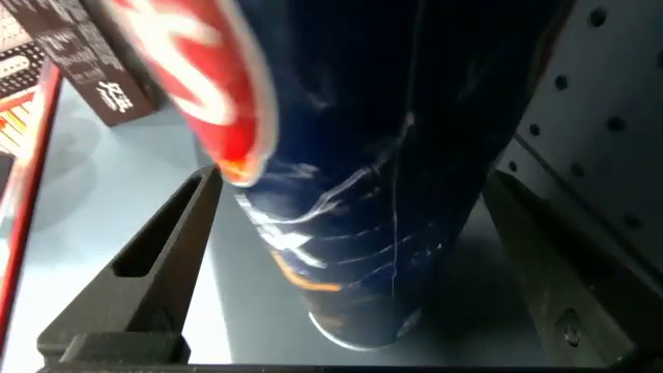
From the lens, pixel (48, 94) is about 0.323 meters away.
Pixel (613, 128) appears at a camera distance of 0.112 meters.
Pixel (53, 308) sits 0.199 meters from the camera.
